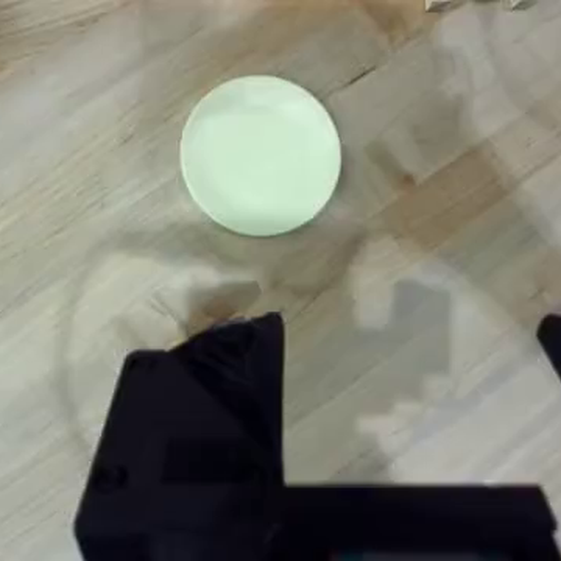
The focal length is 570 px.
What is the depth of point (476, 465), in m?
0.426
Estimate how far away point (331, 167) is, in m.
0.411
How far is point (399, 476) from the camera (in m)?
0.422
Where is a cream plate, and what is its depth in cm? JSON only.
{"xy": [261, 156], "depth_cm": 41.0}
